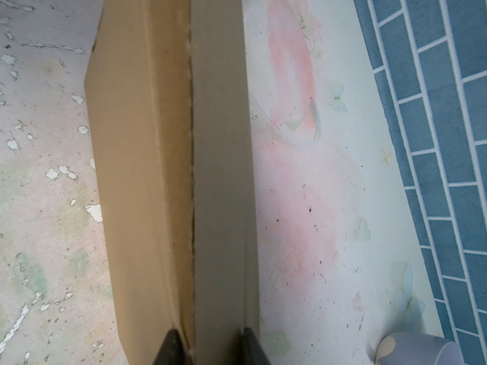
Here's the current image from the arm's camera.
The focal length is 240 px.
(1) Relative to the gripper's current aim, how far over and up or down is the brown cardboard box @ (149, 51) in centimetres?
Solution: 2 cm left, then 9 cm up
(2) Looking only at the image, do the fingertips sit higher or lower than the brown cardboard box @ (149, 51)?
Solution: lower
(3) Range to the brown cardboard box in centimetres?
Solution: around 8 cm
